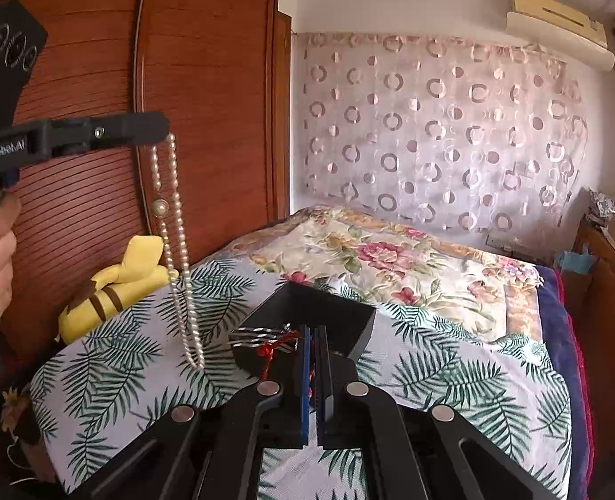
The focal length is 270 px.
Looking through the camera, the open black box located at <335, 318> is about 34.5 cm away.
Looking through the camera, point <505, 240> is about 164.9 cm away.
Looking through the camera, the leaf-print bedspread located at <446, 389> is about 26.1 cm away.
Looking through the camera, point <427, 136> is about 172.6 cm away.
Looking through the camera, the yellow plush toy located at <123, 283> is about 60.4 cm away.
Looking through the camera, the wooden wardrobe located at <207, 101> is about 94.0 cm away.
